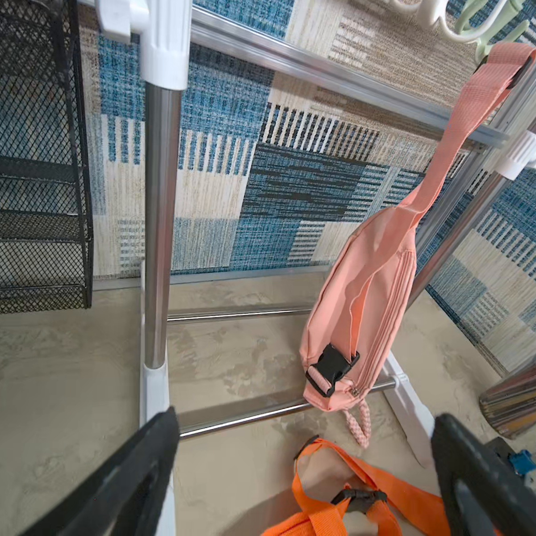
Input: Camera-to-orange strap at column 420, row 507 range? Report lengths in m.
Output: 0.409 meters.
Input: In the hand cam, gripper up or down to aim squarely at the orange strap at column 420, row 507?
Output: Down.
Input: Is the orange strap at column 420, row 507 further left than the gripper is? Answer yes or no.
Output: No.
